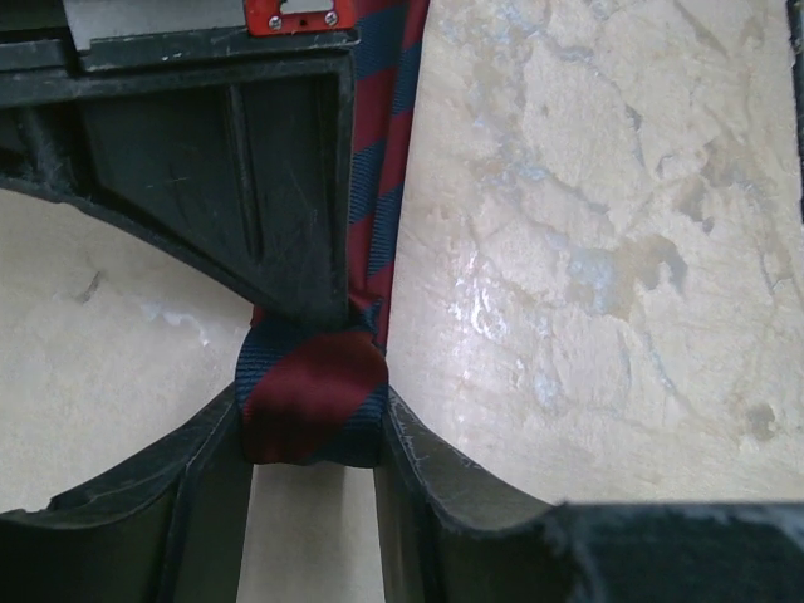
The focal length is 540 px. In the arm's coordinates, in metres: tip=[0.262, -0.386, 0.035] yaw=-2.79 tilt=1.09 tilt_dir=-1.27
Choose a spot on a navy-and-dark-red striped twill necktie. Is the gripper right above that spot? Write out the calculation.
Navy-and-dark-red striped twill necktie: at (309, 376)
Spot straight below the gripper: (314, 393)
Offset right in the picture ≈ -0.002 m
Offset up in the picture ≈ 0.002 m
Picture right, in the arm's axes = (cos(yaw), sin(yaw)) = (cos(-2.79), sin(-2.79)) = (-0.939, -0.344)
Picture up, in the arm's axes = (-sin(yaw), cos(yaw)) = (0.344, -0.939)
Move = offset right · picture right + offset up · picture up = -0.002 · (-0.939, -0.344) + 0.002 · (0.344, -0.939) = (0.003, -0.001) m
Target = tip + move = (0.262, -0.386) + (0.003, -0.001) = (0.265, -0.387) m
Length of the move = √(0.003² + (-0.001)²) = 0.003 m
Lined up (within 0.02 m)? 0.003 < 0.02, so yes
